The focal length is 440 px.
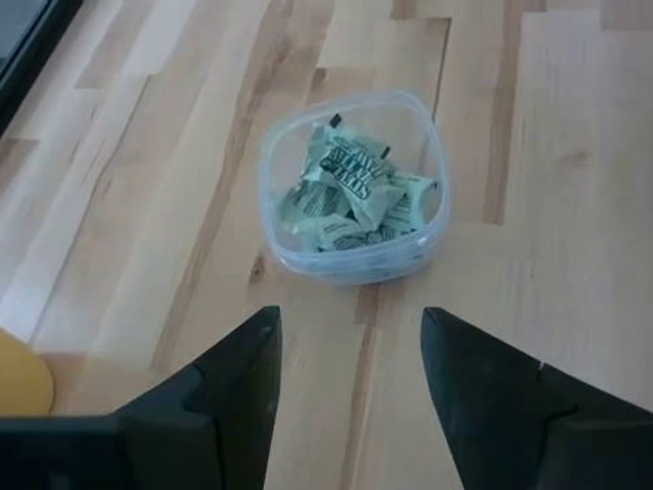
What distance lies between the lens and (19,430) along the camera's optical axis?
0.111ft

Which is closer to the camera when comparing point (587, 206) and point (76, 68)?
point (587, 206)

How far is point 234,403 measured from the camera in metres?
0.064

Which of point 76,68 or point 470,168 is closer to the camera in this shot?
point 470,168

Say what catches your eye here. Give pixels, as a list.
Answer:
- small clear cup (348, 184)

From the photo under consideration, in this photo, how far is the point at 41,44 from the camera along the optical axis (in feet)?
1.293

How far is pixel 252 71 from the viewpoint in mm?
324

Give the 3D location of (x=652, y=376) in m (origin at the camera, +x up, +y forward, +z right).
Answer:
(-0.055, 0.185, 0.135)

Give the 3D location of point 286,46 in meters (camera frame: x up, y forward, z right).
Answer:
(0.147, 0.326, -0.030)

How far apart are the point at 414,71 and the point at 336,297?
6.22 inches

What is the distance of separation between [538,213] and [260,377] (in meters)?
0.194

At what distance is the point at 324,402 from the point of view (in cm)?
21.2

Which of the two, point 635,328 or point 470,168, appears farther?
point 470,168

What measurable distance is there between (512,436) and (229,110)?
0.291 metres

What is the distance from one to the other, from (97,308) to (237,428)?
23.8 centimetres

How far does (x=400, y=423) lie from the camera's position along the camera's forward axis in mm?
200

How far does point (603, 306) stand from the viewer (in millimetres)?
201

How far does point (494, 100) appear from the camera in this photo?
263 mm
